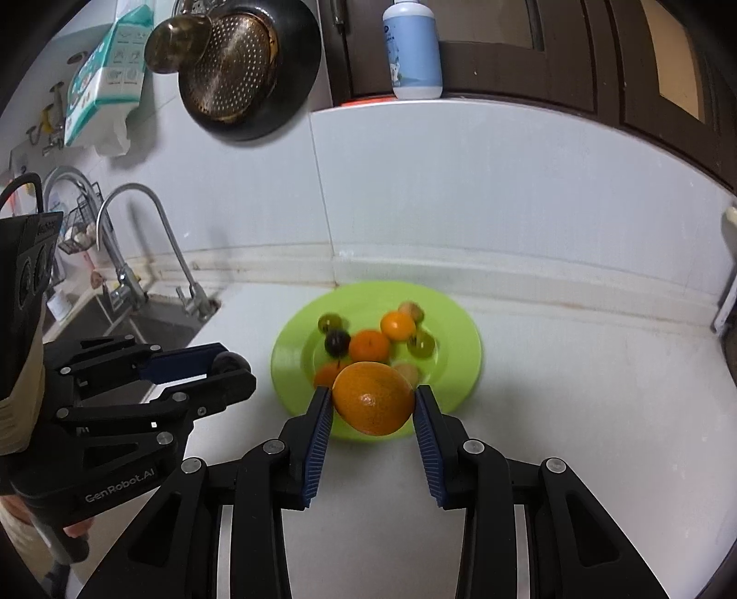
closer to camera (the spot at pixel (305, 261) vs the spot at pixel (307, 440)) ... The spot at pixel (307, 440)
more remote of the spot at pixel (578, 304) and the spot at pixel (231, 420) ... The spot at pixel (578, 304)
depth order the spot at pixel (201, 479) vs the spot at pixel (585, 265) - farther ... The spot at pixel (585, 265)
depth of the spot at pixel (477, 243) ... 334 mm
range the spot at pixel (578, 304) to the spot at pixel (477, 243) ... 173 mm
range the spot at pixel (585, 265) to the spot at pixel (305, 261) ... 402 mm
